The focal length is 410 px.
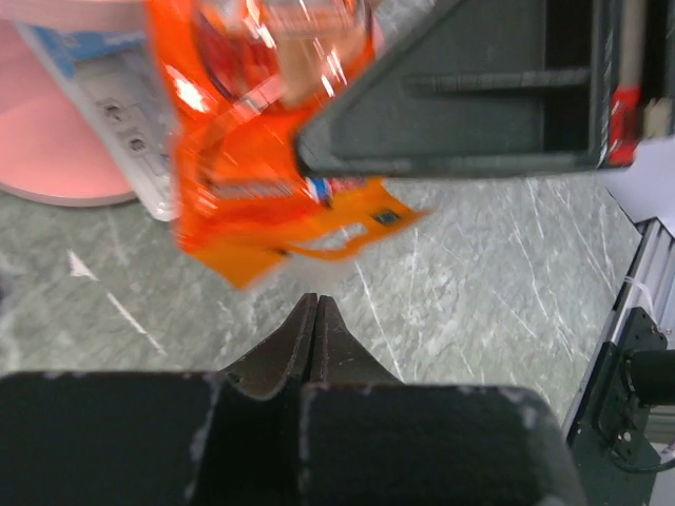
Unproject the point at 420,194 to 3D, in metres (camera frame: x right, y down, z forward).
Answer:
(0.090, -0.065, 0.441)

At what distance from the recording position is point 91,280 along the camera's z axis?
11.11 inches

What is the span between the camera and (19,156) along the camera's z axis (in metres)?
0.259

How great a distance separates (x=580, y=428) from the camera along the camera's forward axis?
445 mm

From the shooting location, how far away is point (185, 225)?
100 mm

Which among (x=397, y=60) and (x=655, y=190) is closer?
(x=397, y=60)

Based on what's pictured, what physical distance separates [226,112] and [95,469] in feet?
0.295

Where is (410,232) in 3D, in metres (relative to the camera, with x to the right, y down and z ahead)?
(0.076, -0.024, 0.420)

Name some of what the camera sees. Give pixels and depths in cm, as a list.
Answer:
- orange snack packet (248, 179): 10.5 cm
- pink bottom board (46, 148): 26.6 cm

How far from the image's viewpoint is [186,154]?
10.0cm

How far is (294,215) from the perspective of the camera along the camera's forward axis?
110 mm

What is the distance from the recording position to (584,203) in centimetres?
57.9

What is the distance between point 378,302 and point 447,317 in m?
0.081

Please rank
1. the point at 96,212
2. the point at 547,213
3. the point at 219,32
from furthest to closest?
the point at 547,213, the point at 96,212, the point at 219,32

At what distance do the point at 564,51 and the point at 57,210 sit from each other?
31.1cm

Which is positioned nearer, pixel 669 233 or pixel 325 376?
pixel 325 376

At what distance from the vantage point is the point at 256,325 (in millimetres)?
325

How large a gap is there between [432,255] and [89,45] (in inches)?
13.30
